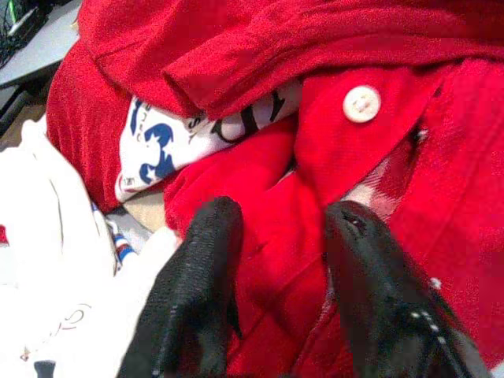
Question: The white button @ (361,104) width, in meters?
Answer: 0.011 m

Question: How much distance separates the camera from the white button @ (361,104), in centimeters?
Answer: 9.7 cm

